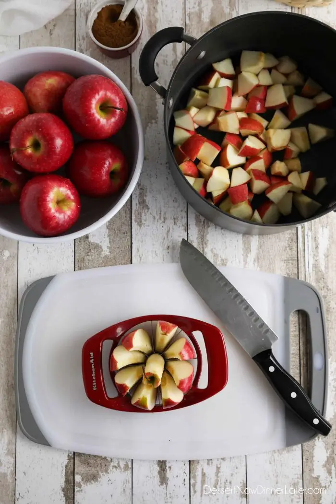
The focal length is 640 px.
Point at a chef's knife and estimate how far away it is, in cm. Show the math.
Pixel: (247, 332)
Endpoints: (181, 243), (326, 435)
Size in the image = sqrt((326 - 181)**2 + (435 - 243)**2) = 241 px
Real size ~ 30.5 cm
Distance = focal length * real size / size in the image = 640 * 30.5 / 241 = 81.0 cm
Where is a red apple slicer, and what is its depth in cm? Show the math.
Pixel: (185, 327)
Endpoints: (81, 369), (226, 355)
Size in the image = sqrt((226 - 81)**2 + (369 - 355)**2) = 146 px
Real size ~ 17.8 cm
Distance = focal length * real size / size in the image = 640 * 17.8 / 146 = 78.0 cm
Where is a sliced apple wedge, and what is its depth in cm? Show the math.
Pixel: (170, 392)
Endpoints: (165, 371), (172, 406)
Size in the image = sqrt((172 - 165)**2 + (406 - 371)**2) = 36 px
Real size ~ 4.3 cm
Distance = focal length * real size / size in the image = 640 * 4.3 / 36 = 76.4 cm
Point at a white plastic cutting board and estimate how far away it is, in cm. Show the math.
Pixel: (148, 431)
Endpoints: (25, 343), (279, 399)
Size in the image = sqrt((279 - 25)**2 + (399 - 343)**2) = 260 px
Real size ~ 34.0 cm
Distance = focal length * real size / size in the image = 640 * 34.0 / 260 = 83.7 cm
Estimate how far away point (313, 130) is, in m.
0.809
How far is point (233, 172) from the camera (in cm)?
79.2
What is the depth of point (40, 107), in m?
0.733
